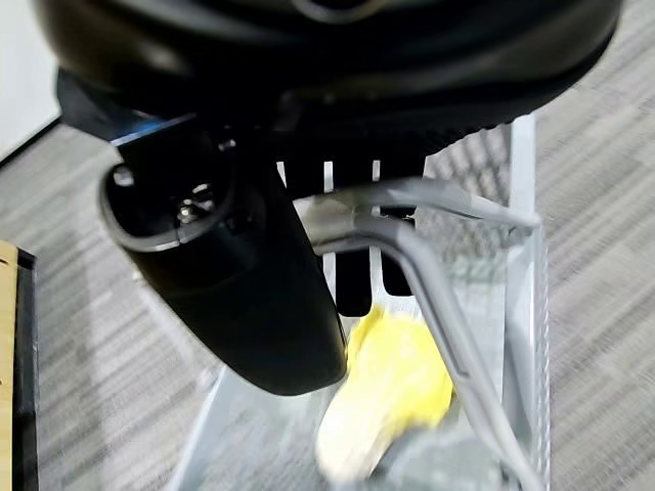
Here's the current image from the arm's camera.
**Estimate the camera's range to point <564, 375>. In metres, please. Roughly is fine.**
Depth: 0.50m.

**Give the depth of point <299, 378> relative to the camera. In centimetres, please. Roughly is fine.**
Around 9cm.

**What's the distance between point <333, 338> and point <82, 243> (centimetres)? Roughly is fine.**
Just about 137cm.

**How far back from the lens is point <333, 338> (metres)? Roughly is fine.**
Estimated at 0.09m.

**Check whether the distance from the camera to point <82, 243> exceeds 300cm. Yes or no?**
no

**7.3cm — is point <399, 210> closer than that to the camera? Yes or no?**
no

